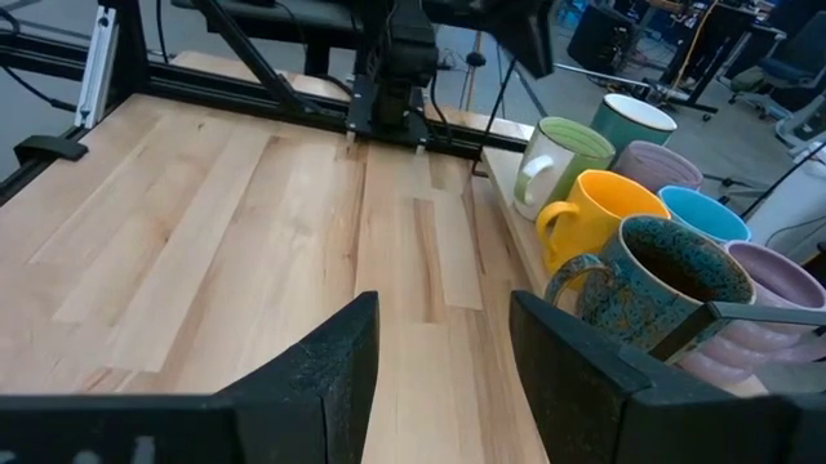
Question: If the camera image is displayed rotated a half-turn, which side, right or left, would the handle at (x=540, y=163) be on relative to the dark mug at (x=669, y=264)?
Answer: Right.

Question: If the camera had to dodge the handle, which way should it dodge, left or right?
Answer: Left.

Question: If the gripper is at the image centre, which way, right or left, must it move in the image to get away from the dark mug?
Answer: Left.

